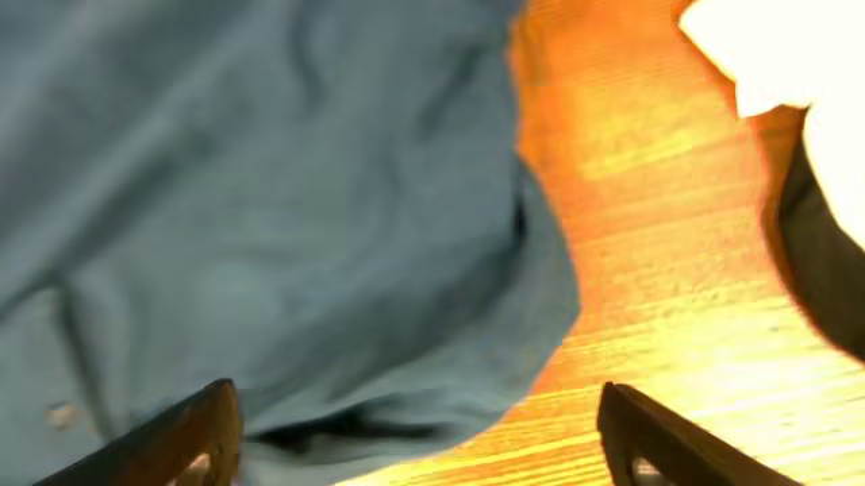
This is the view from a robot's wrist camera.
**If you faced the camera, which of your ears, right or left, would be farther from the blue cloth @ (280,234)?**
left

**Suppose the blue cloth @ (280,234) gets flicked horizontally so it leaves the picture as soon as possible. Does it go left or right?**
left

